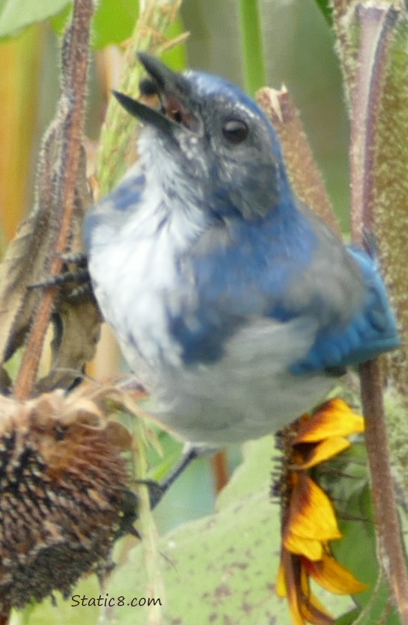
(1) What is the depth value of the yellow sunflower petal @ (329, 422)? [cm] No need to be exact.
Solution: 47
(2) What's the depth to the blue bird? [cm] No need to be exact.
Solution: 47
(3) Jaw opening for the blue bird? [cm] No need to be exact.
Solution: 7
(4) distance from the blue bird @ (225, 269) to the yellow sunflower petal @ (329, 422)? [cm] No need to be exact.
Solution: 5
